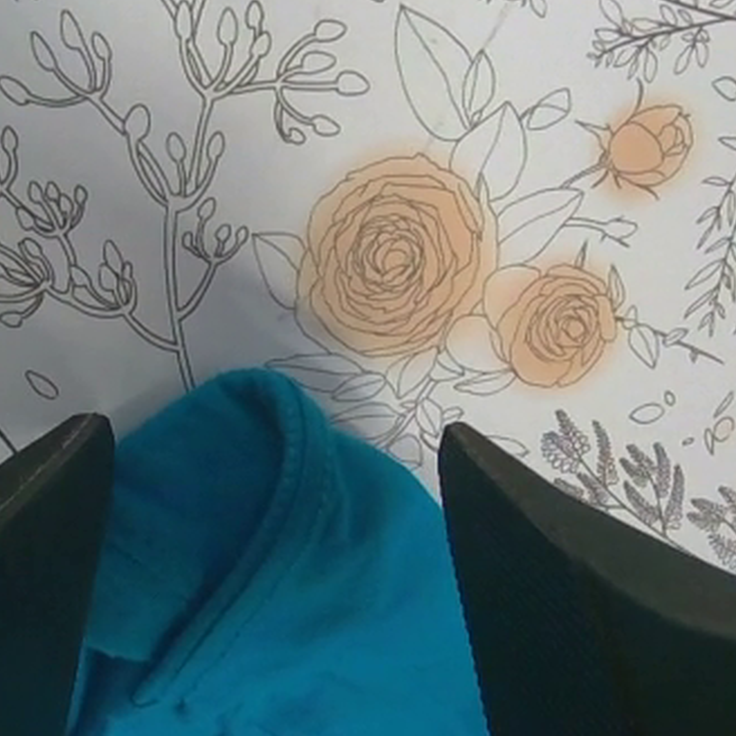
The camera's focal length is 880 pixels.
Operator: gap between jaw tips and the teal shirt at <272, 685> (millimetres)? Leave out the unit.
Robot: 63
